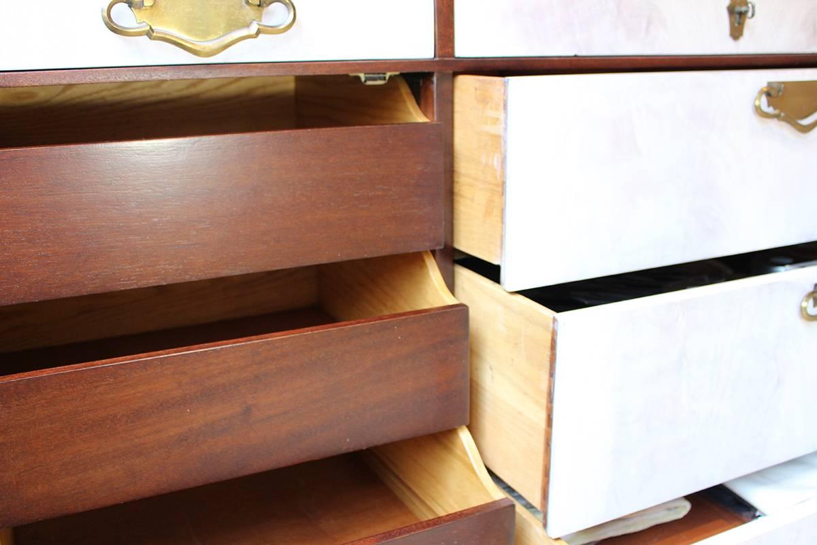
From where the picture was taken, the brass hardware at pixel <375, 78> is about 100.1 centimeters away.
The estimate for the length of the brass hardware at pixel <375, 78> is 4.5 centimeters.
